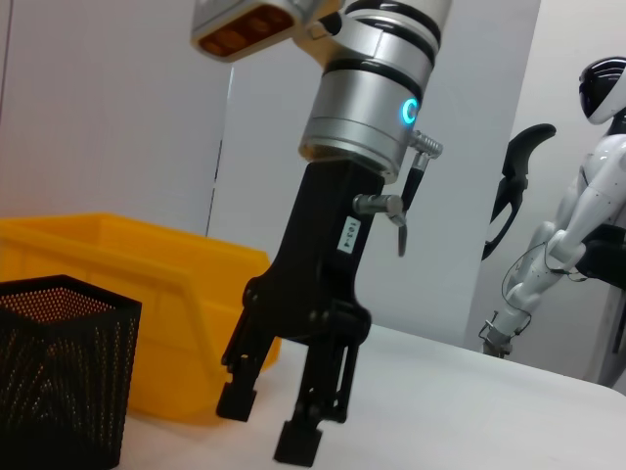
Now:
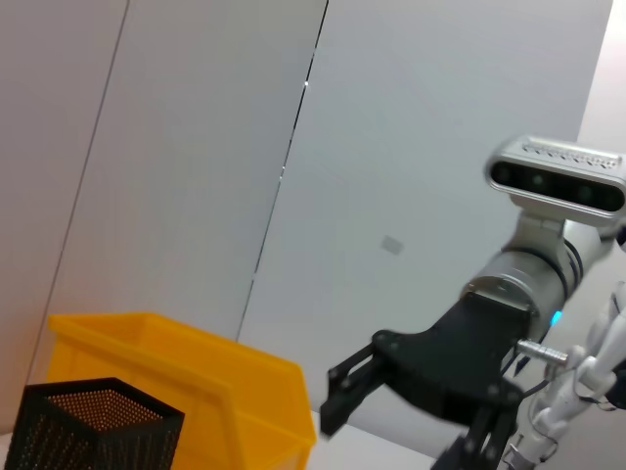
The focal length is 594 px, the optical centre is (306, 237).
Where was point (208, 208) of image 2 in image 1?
[157, 99]
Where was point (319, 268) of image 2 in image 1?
[283, 159]
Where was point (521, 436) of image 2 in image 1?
[496, 312]
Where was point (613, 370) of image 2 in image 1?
[583, 241]
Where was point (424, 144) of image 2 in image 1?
hidden
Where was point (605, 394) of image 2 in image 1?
[575, 264]
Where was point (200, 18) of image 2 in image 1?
out of view
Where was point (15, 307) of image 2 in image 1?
out of view
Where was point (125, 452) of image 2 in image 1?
[79, 345]
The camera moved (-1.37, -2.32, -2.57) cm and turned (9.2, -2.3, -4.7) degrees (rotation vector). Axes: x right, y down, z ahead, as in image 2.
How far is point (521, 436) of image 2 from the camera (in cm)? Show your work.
In image 1: (496, 312)
Lens distortion: small
With the camera's turn undone = (496, 312) rotated by (-9.2, 2.3, 4.7) degrees = (519, 431)
Parallax in y = 431 - 436 = -5 px, too small to triangulate
Depth by eye ~ 199.0 cm
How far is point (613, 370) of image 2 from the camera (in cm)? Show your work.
In image 1: (583, 241)
Lens distortion: small
With the camera's turn undone = (583, 241) rotated by (-9.2, 2.3, 4.7) degrees = (612, 363)
Parallax in y = 363 - 370 = -7 px, too small to triangulate
Depth by eye ~ 175.8 cm
